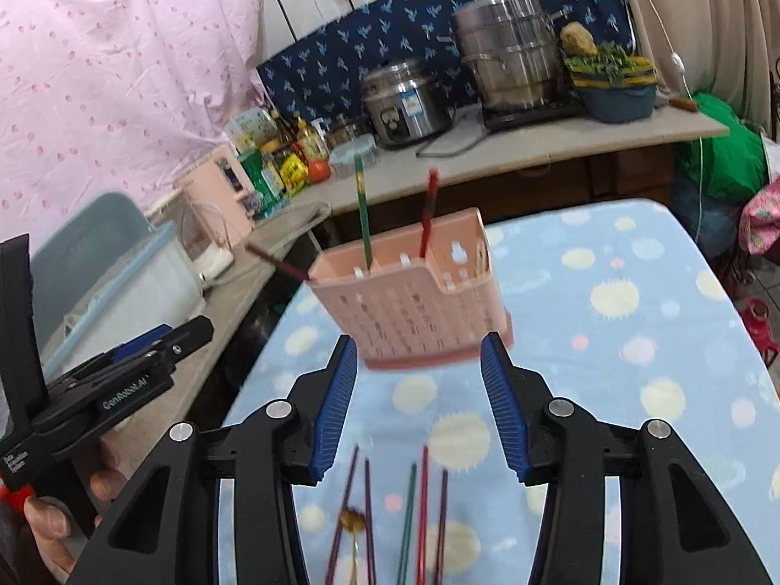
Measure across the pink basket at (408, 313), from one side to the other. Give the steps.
Actual size ≈ 15.8 cm
Edges: (390, 231), (427, 364)
Size in pixels = √((427 - 390)² + (364 - 231)²) = 138 px
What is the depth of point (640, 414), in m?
0.24
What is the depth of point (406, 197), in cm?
91.7
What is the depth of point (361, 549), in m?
0.23
